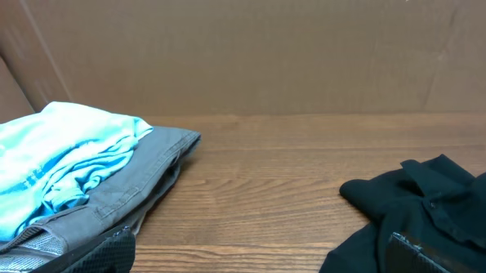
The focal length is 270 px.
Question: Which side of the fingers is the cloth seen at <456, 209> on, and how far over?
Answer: 235 mm to the right

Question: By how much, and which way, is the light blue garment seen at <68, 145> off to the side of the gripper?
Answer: 227 mm to the left

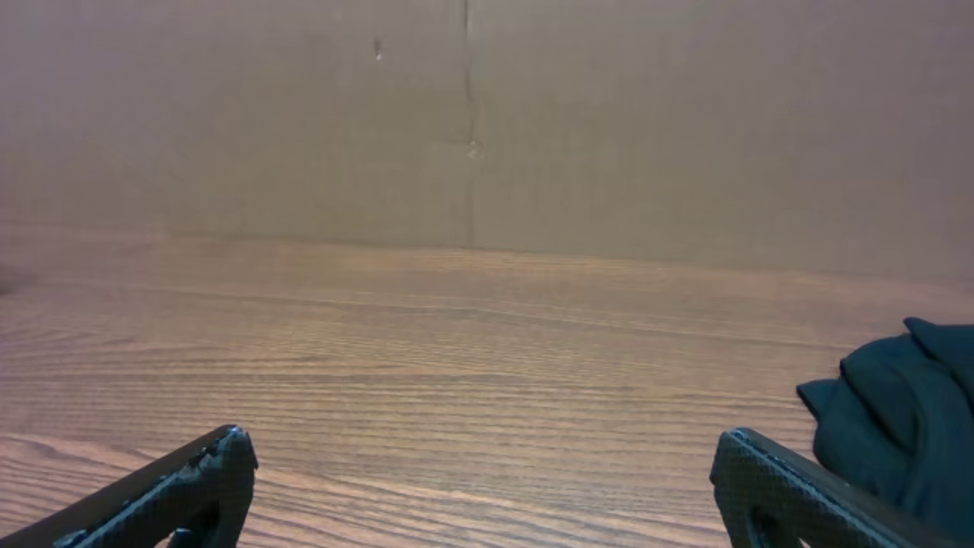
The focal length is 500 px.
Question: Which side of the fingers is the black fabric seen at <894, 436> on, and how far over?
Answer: 264 mm to the right

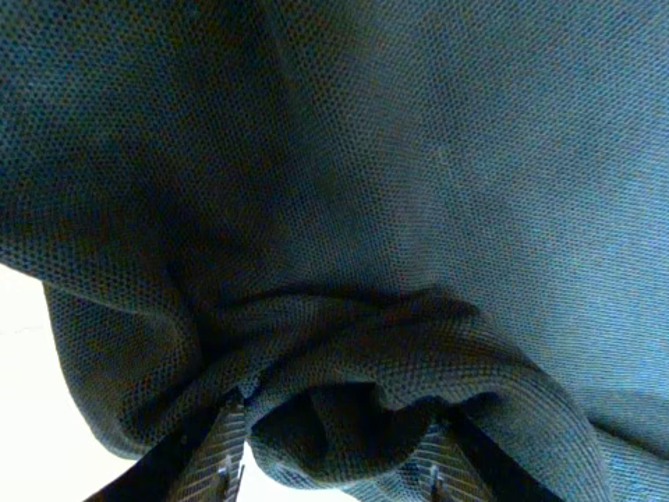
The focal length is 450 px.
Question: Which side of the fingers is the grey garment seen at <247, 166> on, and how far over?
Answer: 16 mm to the left

